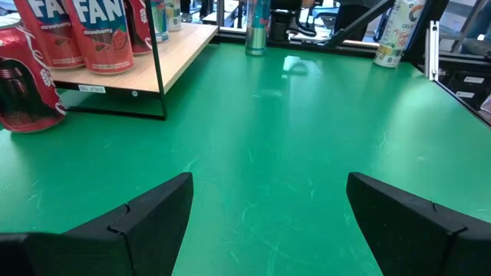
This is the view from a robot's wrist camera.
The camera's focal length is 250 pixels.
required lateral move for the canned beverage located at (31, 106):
Left
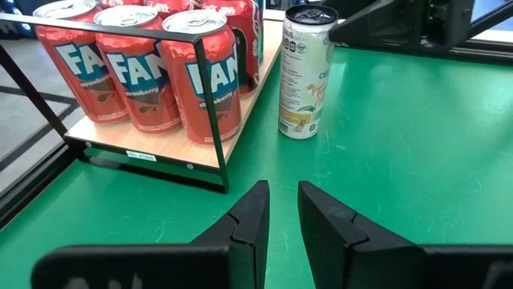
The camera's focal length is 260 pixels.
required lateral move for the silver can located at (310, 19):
Right
